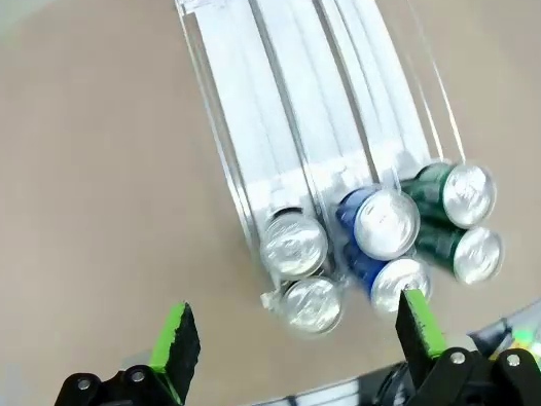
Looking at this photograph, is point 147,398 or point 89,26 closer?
point 147,398

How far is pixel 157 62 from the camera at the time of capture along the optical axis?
0.41 meters

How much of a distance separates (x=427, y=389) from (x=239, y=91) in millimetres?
372

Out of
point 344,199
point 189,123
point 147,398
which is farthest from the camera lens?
point 189,123

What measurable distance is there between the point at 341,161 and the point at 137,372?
0.34m

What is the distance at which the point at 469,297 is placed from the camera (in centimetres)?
42.3

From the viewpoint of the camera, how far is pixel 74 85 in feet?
1.35

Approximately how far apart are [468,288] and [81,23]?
0.61m

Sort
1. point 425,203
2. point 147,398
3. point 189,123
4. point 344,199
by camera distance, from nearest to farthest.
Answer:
point 147,398, point 425,203, point 344,199, point 189,123

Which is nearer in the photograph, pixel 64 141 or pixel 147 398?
pixel 147 398

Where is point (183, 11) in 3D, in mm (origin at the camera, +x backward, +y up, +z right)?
(-399, 229, -104)

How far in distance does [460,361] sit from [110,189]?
414 mm

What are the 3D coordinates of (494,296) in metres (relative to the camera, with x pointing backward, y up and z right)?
(-0.423, -0.124, 0.297)

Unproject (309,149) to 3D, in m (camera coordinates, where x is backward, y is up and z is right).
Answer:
(-0.407, 0.059, 0.042)

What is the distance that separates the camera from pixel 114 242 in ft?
1.39

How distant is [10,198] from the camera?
1.382ft

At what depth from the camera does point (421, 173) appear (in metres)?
0.34

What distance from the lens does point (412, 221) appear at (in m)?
0.28

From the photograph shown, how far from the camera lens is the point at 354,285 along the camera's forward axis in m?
0.42

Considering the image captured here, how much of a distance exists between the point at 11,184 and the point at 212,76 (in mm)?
308

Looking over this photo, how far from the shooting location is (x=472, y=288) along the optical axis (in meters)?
0.42

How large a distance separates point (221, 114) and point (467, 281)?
0.996 ft
